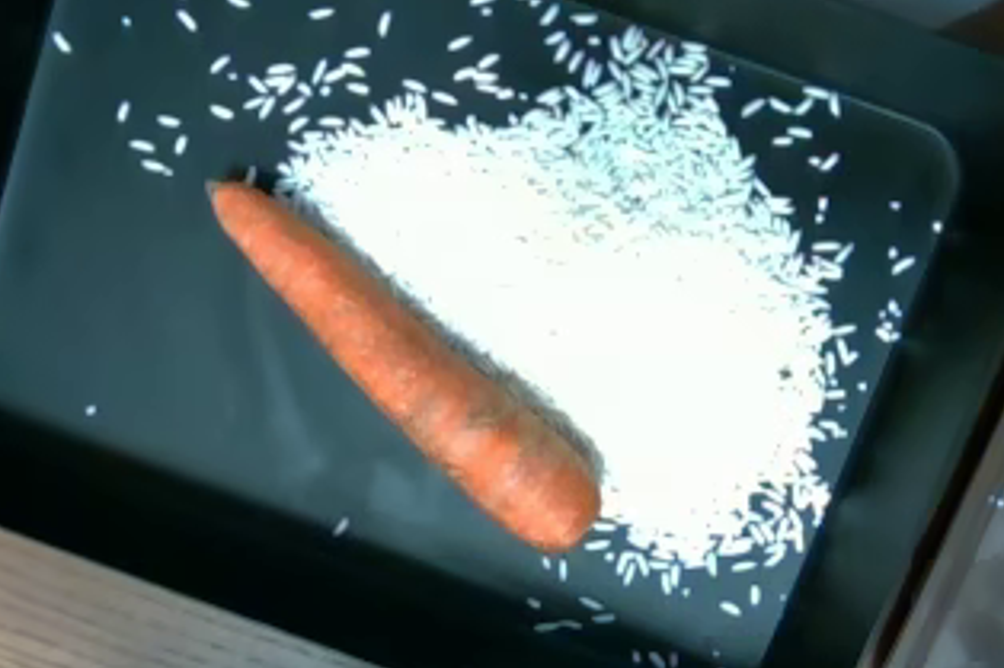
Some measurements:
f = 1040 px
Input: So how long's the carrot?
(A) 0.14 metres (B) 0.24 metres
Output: (A)
